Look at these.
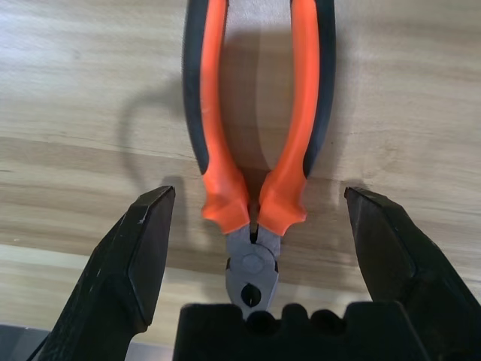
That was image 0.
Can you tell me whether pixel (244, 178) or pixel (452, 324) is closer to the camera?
pixel (452, 324)
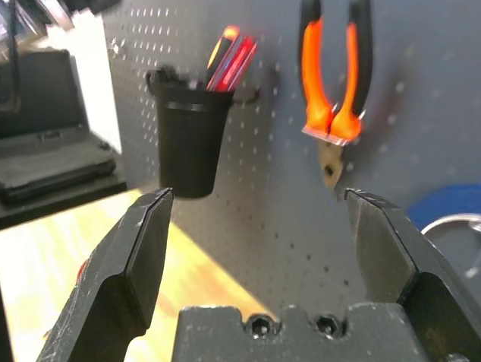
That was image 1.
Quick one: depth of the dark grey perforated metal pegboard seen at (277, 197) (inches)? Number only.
14.0
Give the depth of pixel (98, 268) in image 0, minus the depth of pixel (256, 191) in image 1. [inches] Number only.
-12.1
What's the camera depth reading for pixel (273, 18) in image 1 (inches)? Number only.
11.5
